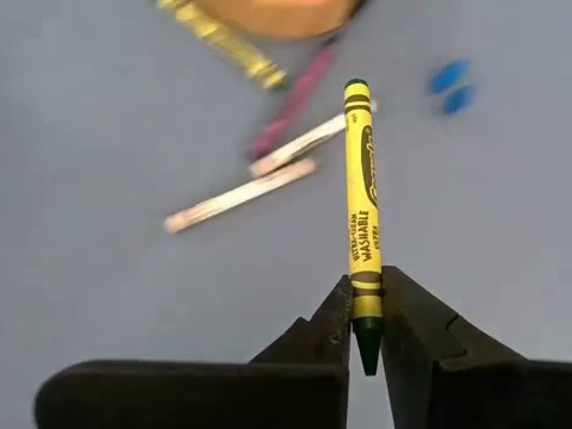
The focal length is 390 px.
how long the yellow crayon in real life
A rough figure will do. Say it as you would aloud. Answer: Three inches.
distance from camera to the yellow crayon? A rough figure will do. Say it as you would aloud. Answer: Four inches.
